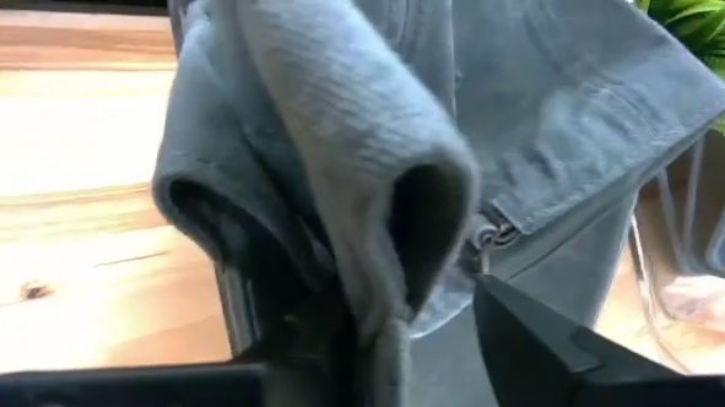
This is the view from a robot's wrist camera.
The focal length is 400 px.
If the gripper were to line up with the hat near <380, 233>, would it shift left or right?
left

